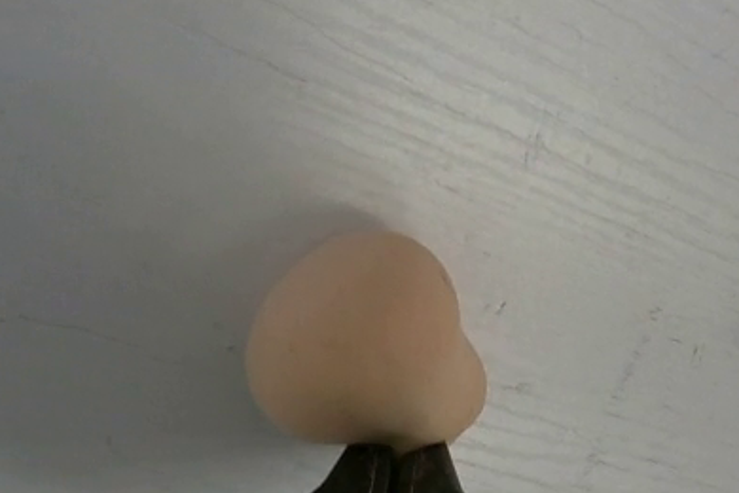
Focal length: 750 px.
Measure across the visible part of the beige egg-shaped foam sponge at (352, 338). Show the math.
Actual size ~ 3.8 cm
Endpoints: (318, 246), (391, 444)
Size in the image = sqrt((391 - 318)**2 + (444 - 246)**2) = 211 px
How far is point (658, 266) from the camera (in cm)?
15.6
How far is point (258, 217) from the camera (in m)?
0.13
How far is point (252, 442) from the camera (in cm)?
14.9
